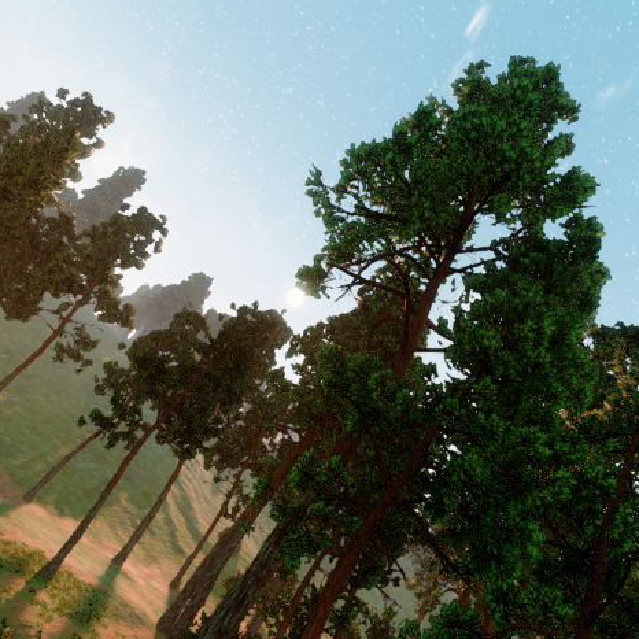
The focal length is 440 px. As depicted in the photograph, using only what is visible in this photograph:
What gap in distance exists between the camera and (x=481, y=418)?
1570 cm

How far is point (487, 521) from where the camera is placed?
52.6ft

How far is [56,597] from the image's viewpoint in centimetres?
2662

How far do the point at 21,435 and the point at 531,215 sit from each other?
5697 cm

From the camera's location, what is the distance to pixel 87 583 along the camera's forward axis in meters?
30.4

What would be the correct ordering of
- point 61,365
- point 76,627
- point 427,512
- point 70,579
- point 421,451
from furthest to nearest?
point 61,365 > point 70,579 > point 76,627 > point 427,512 > point 421,451

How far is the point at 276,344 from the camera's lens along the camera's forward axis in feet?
164

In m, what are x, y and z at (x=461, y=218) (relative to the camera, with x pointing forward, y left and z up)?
(30.48, -9.82, 6.88)

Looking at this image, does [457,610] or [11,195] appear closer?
[457,610]

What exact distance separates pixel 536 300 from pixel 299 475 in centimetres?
1258

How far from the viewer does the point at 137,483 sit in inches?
2356

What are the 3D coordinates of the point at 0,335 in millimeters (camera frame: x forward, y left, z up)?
(74188, 53310, -2804)

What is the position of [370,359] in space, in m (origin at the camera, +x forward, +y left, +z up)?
(19.16, -2.28, -1.81)

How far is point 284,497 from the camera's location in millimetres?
37673

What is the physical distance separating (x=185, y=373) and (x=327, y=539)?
915 inches

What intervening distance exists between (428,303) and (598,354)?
2150 centimetres

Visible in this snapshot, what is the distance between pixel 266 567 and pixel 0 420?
46330 mm

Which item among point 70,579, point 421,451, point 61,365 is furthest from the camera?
point 61,365

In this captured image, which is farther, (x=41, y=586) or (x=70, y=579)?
(x=70, y=579)

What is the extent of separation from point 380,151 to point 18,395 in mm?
61836

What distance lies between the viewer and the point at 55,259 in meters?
48.8

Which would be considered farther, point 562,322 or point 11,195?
point 11,195

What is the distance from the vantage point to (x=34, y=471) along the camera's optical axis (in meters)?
46.8
